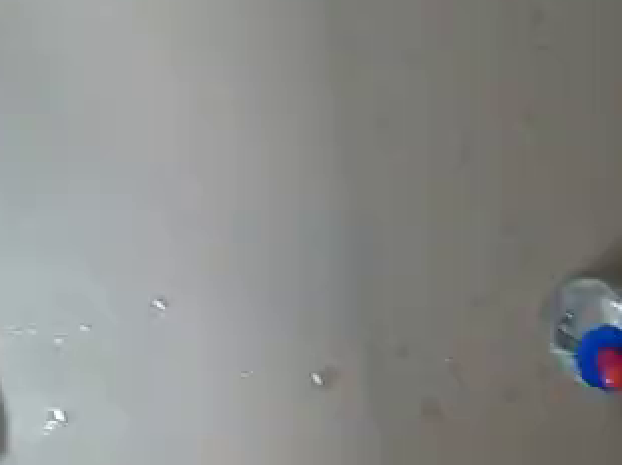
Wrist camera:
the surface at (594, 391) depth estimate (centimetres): 51
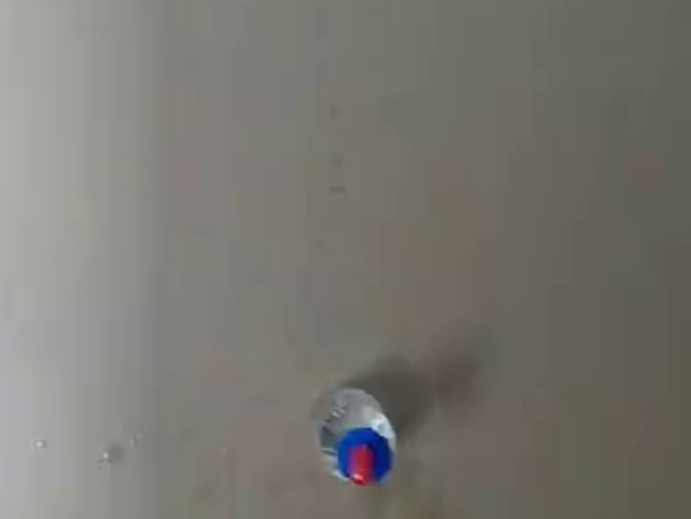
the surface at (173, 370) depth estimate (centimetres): 60
